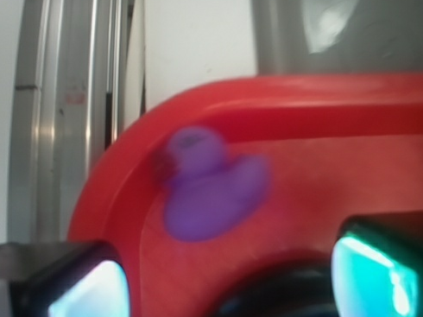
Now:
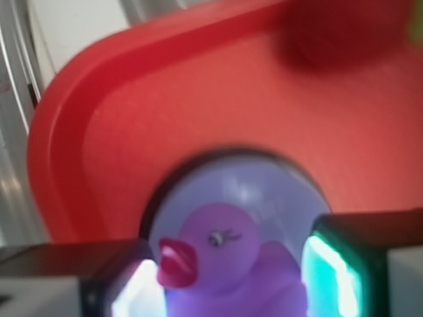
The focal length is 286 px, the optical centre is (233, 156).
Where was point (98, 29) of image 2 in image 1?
[214, 53]
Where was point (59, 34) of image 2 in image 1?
[164, 42]
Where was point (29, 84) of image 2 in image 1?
[109, 93]
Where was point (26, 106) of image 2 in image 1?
[96, 122]
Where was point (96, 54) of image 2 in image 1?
[210, 94]
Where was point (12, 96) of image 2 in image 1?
[83, 104]
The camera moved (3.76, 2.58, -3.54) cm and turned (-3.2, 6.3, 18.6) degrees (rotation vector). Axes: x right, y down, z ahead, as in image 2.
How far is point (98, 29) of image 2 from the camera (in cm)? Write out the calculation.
In image 1: (214, 53)
Lens distortion: too large to triangulate
Depth ~ 15.0 cm
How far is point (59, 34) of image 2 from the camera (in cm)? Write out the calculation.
In image 1: (164, 42)
Lens distortion: too large to triangulate
Depth ~ 14.8 cm
